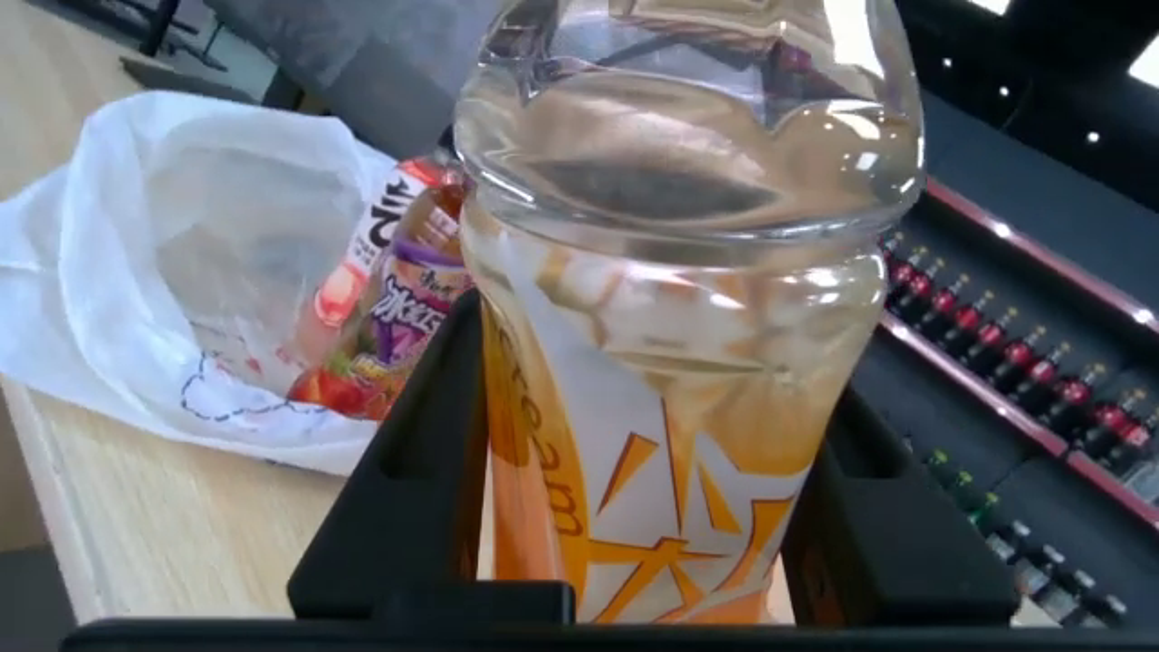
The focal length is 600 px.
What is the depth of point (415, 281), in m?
0.332
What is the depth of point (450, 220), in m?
0.329
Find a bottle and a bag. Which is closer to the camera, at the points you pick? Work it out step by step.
Bottle: at (1033, 392), depth ~ 180.7 cm
Bag: at (174, 238), depth ~ 43.1 cm
Compare the depths: 43.1 < 180.7
Closer to the camera: bag
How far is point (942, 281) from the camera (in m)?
2.031
